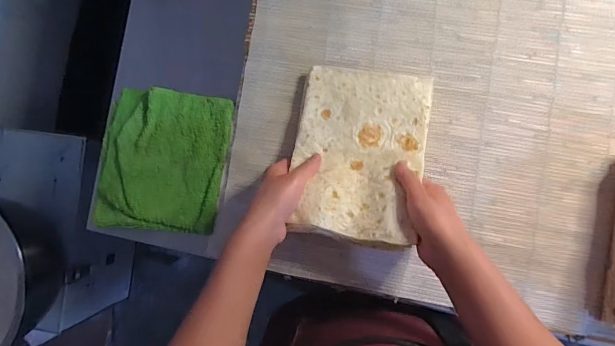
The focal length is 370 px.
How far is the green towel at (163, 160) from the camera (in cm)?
54.7
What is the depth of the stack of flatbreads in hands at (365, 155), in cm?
47.0
